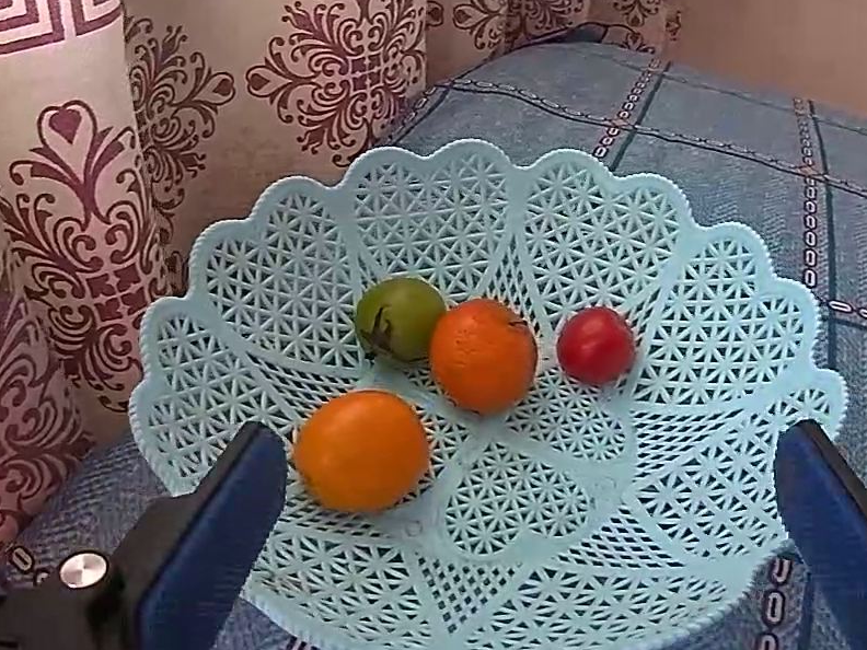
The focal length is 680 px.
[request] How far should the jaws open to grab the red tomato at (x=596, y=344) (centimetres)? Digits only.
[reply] 2.9
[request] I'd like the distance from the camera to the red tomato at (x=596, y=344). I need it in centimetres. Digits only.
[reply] 24.3
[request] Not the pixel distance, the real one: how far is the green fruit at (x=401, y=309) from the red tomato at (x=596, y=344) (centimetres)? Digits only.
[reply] 7.1
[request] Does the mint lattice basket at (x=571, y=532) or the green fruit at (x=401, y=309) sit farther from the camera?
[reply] green fruit
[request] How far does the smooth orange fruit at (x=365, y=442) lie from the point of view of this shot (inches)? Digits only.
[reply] 7.5
